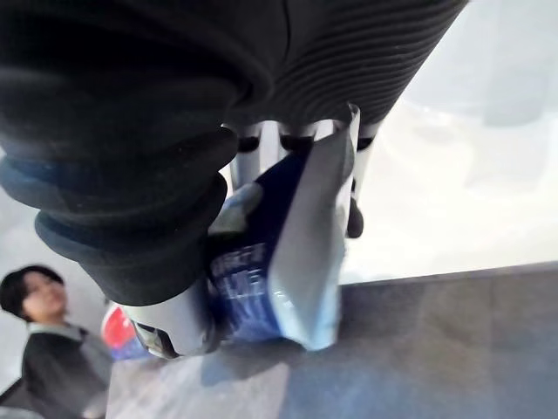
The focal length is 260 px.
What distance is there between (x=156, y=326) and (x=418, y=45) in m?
0.108

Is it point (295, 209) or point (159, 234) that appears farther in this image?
point (295, 209)

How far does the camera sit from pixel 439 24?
0.063 meters

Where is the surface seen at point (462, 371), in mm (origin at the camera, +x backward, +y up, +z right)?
(-105, -61, 76)

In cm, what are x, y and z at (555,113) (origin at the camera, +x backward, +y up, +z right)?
(-20.9, 8.6, 23.1)

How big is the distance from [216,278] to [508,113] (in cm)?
29.4

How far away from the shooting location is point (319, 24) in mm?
56

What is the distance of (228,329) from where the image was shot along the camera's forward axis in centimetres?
8.9

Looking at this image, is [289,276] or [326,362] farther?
[326,362]

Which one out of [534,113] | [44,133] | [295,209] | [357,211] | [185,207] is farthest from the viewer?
[534,113]

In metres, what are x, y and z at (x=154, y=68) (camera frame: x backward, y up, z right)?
(-0.043, 0.025, -0.019)

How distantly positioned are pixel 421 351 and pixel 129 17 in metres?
0.140

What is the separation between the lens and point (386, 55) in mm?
67

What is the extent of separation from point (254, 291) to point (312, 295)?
0.019 m

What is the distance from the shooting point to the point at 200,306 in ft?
0.278

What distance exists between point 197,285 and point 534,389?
114mm

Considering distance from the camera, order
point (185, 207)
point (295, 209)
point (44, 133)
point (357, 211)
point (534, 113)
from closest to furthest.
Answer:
1. point (44, 133)
2. point (185, 207)
3. point (295, 209)
4. point (357, 211)
5. point (534, 113)

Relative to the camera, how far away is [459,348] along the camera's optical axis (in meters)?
0.108

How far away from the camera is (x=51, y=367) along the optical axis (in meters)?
0.881

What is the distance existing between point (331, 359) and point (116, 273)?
0.084 m

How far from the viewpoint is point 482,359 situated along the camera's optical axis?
0.345 feet

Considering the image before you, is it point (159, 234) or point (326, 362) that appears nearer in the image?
point (159, 234)

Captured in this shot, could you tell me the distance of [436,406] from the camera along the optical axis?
84 mm
